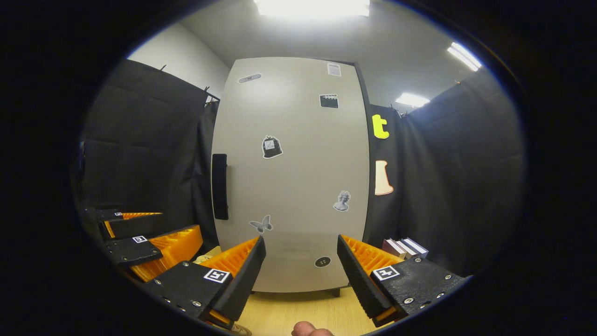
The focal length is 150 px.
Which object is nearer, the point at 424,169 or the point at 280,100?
the point at 280,100

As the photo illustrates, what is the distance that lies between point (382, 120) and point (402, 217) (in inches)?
36.58

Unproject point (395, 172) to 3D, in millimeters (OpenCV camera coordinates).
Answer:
(697, 6, 914)

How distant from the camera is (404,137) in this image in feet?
3.201

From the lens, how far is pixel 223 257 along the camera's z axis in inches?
3.45

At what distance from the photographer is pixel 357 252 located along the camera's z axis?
0.100 metres

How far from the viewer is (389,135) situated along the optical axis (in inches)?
40.95

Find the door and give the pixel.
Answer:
(289, 177)

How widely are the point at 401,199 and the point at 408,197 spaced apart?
2.37 inches

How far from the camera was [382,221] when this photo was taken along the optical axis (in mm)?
820

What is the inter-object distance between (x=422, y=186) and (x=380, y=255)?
3.179 ft

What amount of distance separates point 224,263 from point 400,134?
1.378m

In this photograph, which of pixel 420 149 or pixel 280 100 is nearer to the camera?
pixel 280 100

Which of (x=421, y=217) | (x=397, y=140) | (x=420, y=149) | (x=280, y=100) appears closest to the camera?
(x=280, y=100)

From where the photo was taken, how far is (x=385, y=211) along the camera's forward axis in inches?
32.95

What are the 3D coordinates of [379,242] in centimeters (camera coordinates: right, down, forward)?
(53.7, 53.8, 77.9)

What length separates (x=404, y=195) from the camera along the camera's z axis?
0.817 m

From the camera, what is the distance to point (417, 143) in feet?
2.751
